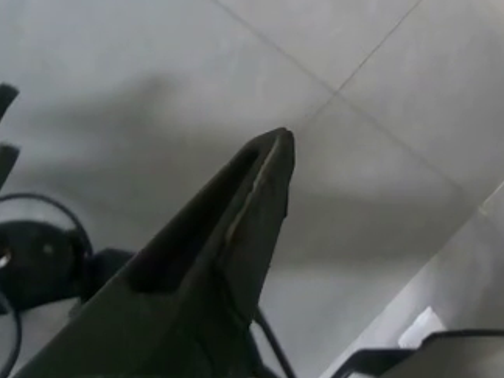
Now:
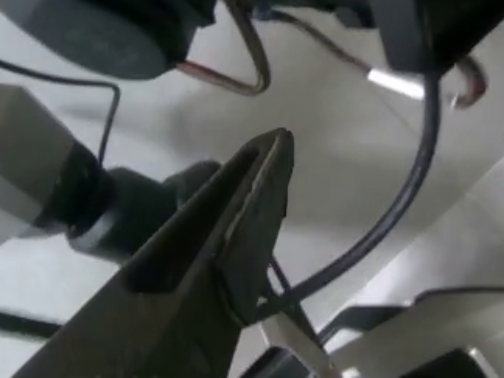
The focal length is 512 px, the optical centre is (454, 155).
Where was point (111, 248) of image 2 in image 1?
hidden
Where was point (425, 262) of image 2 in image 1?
[438, 286]
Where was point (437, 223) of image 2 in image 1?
[452, 240]
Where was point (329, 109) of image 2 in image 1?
[326, 145]
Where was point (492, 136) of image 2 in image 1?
[500, 150]
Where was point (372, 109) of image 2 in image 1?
[371, 140]
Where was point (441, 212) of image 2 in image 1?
[454, 229]
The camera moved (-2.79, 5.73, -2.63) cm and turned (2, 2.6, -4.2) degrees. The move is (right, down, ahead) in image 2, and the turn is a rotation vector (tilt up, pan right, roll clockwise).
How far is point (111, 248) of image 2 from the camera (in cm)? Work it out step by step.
Same point in image 1: hidden, so can't triangulate
Depth by eye ≈ 46.5 cm
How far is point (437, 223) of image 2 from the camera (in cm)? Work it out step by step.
Same point in image 1: (452, 240)
Lens distortion: small
Without the rotation = (452, 240) rotated by (-2, -2.6, 4.2) degrees = (422, 257)
Disparity in y = 257 - 223 = 34 px
Pixels from centre = 257 - 155 = 102 px
Depth = (focal length · move down - pixels from centre · move ahead) / disparity = (512 · 5.73 - 102 · (-2.63)) / 34 = (2933.76 - (-268.26)) / 34 = 3202.02 / 34 = 94.2 cm
